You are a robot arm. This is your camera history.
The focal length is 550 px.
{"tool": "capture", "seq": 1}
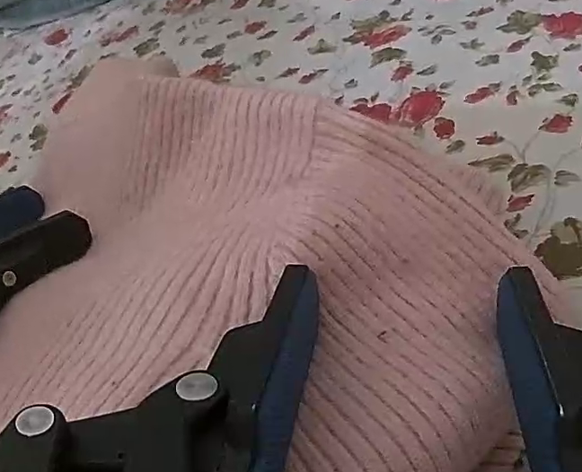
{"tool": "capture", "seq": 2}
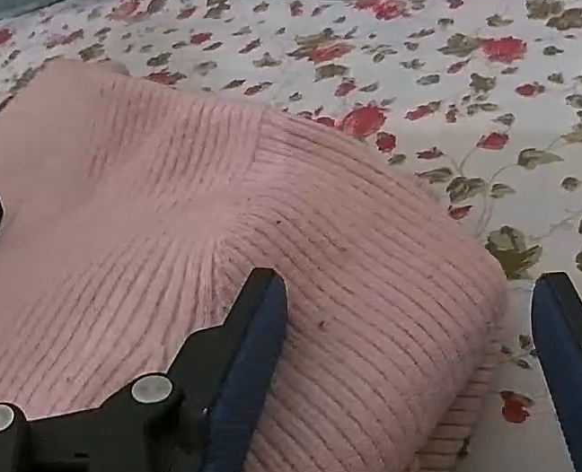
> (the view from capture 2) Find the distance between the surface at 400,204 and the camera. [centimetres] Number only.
13.7
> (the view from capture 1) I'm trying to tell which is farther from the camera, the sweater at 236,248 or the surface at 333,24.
surface at 333,24
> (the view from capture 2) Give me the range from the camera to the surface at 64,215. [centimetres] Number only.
17.4
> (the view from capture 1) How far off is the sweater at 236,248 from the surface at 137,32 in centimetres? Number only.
29.2
